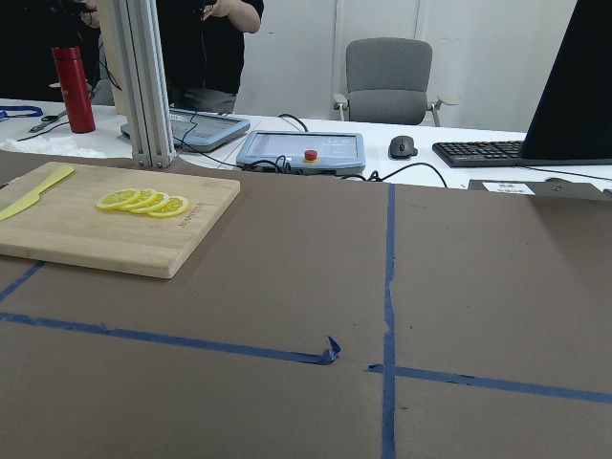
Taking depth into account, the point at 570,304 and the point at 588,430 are 0.16m apart.
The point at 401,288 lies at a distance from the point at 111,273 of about 0.32m.
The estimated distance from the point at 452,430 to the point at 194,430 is 0.19m.
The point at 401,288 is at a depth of 0.48m.
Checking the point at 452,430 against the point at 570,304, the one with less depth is the point at 452,430.
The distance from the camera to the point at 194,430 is 0.33m.
